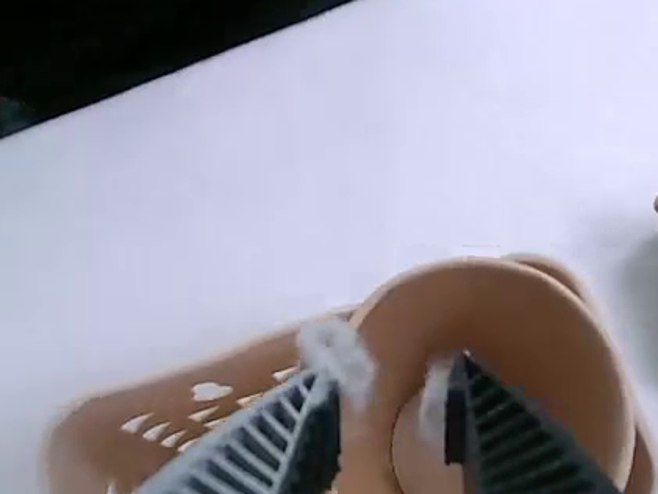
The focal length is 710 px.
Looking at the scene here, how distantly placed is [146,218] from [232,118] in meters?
0.070

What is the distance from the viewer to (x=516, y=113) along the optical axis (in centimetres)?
37.0

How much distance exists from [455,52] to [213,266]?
0.566ft

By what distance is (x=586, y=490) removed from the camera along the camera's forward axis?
98 mm

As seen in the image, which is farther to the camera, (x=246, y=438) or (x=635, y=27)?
(x=635, y=27)

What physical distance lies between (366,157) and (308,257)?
6.1 cm

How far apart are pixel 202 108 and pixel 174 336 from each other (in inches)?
4.83

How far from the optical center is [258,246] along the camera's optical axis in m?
0.365

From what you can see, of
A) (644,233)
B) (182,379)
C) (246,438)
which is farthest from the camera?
(644,233)

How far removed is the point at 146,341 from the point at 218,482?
0.267m

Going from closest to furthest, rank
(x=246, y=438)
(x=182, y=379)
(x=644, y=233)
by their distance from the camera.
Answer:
(x=246, y=438), (x=182, y=379), (x=644, y=233)

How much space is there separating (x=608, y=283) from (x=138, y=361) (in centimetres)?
23.3

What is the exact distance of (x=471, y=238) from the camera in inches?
13.97

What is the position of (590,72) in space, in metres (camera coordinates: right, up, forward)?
(0.139, 0.093, 0.373)

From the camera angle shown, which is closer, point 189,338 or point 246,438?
point 246,438

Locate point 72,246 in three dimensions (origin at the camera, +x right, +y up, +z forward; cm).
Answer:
(-13.2, 0.0, 37.3)

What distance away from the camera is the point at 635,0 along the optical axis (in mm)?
380

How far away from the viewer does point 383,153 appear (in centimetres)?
37.1

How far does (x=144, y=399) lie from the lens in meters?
0.202

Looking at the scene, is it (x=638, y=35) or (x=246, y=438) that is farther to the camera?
(x=638, y=35)

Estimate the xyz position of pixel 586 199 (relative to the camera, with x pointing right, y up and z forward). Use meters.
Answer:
(0.130, 0.024, 0.354)

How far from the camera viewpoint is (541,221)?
35.3cm

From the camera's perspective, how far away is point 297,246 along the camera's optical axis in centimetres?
36.3
